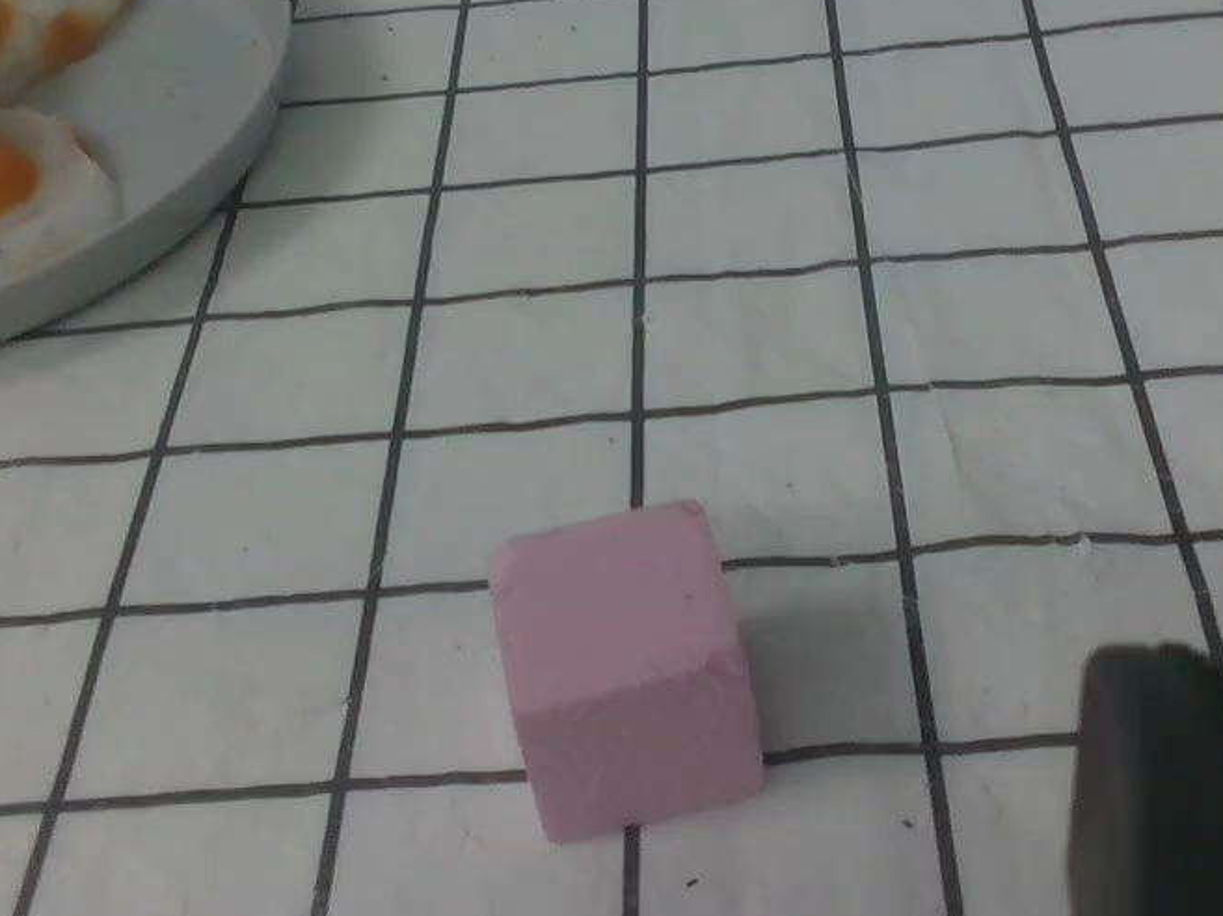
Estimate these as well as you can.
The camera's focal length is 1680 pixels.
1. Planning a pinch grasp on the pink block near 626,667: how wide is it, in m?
0.034 meters.
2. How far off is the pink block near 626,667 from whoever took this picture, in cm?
23.9 centimeters.
